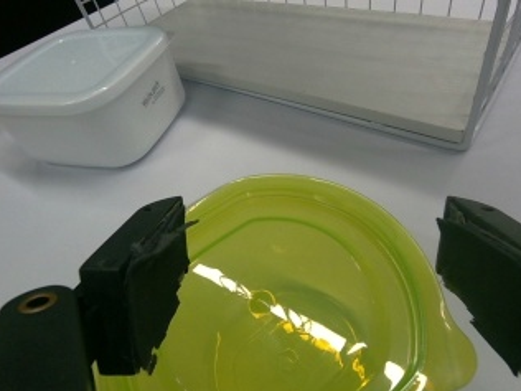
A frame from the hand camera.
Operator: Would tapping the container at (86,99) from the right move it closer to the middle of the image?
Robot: no
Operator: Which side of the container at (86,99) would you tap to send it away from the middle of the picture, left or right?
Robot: right
